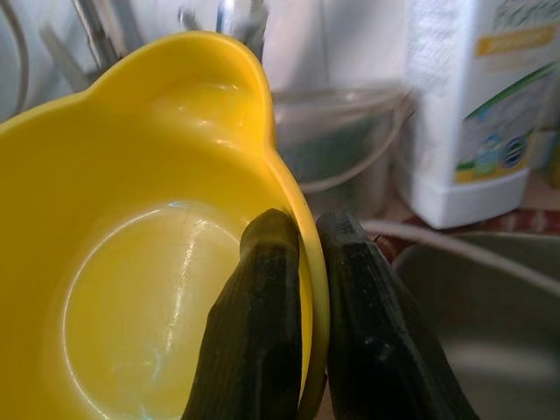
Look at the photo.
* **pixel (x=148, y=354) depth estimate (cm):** 12.2
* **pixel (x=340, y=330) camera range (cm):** 6.1
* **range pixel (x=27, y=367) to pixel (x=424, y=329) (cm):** 13.5
